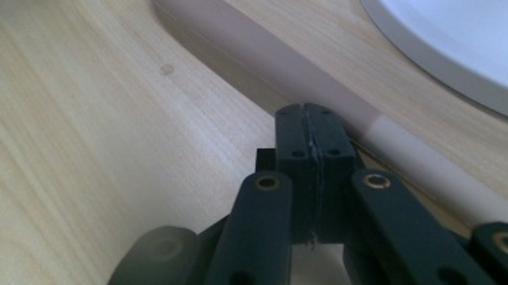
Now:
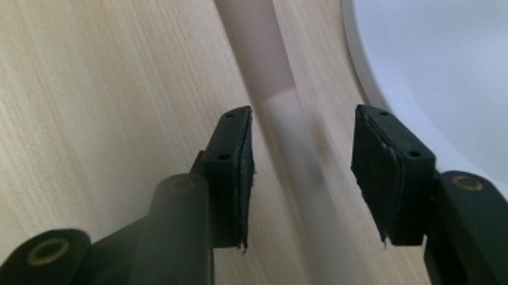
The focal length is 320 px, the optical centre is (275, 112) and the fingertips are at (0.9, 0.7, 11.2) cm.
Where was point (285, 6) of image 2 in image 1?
[335, 53]
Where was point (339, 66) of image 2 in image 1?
[415, 79]
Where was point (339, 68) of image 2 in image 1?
[416, 80]
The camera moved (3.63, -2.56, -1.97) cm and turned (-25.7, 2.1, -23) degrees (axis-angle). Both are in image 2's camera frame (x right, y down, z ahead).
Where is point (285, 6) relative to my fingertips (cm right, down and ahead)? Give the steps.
Same point in image 1: (335, 53)
Lens distortion: small
Corrected for the turn = (335, 53) rotated by (25.7, -2.1, 23) degrees = (387, -81)
Disparity in x = 387 - 285 = 102 px
Pixels from centre = 387 - 275 = 112 px
Depth = (focal length * move right - pixels from centre * move ahead) / disparity = (320 * 3.63 - 112 * (-1.97)) / 102 = (1161.6 - (-220.64)) / 102 = 1382.24 / 102 = 13.6 cm
Right of the camera = (x - centre x) * depth / focal length = (285 - 275) * 13.6 / 320 = 0.4 cm
Down from the camera = (y - centre y) * depth / focal length = (6 - 112) * 13.6 / 320 = -4.5 cm
Offset = (right, down, depth) - fingertips = (0.4, -4.5, 13.6) - (0.9, 0.7, 11.2) = (-0.5, -5.2, 2.4) cm
Between the fingers? no
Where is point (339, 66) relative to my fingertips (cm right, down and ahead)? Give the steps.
Same point in image 1: (415, 79)
Lens distortion: small
Corrected for the turn = (415, 79) rotated by (25.7, -2.1, 23) degrees = (449, -12)
Disparity in x = 449 - 339 = 110 px
Pixels from centre = 449 - 275 = 174 px
Depth = (focal length * move right - pixels from centre * move ahead) / disparity = (320 * 3.63 - 174 * (-1.97)) / 110 = (1161.6 - (-342.78)) / 110 = 1504.38 / 110 = 13.7 cm
Right of the camera = (x - centre x) * depth / focal length = (339 - 275) * 13.7 / 320 = 2.7 cm
Down from the camera = (y - centre y) * depth / focal length = (66 - 112) * 13.7 / 320 = -2.0 cm
Offset = (right, down, depth) - fingertips = (2.7, -2.0, 13.7) - (0.9, 0.7, 11.2) = (1.8, -2.7, 2.5) cm
Between the fingers? no
